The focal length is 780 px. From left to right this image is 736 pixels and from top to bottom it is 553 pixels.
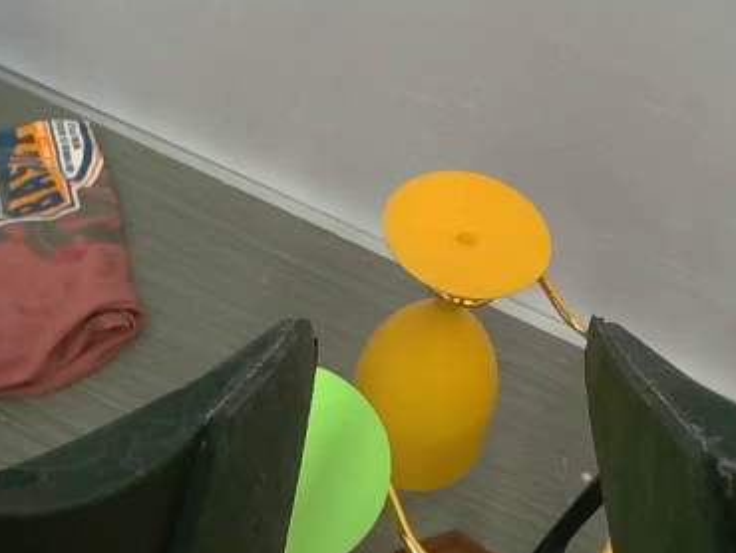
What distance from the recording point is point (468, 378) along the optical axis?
39.0 cm

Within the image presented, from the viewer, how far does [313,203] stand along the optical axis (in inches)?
27.32

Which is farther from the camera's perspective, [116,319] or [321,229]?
[321,229]

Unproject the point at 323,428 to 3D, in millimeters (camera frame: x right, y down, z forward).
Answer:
(-14, 49, 256)

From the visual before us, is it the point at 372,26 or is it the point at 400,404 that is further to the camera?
the point at 372,26

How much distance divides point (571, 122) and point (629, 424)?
439 millimetres

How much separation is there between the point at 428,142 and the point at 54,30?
13.64 inches

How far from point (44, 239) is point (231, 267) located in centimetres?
13.4

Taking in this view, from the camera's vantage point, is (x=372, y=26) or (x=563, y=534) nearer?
(x=563, y=534)

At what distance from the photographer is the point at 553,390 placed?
0.59 meters

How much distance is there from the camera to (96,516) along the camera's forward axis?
6.5cm

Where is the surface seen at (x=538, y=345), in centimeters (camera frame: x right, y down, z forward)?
(13.6, 5.5, 61.8)

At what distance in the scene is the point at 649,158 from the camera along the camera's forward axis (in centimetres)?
50.6

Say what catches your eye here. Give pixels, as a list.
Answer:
- orange glass (430, 374)

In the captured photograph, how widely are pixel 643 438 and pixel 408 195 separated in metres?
0.26

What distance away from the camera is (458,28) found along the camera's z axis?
1.661 ft

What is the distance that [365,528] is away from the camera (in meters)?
0.24

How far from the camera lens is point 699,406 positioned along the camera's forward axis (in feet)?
0.31
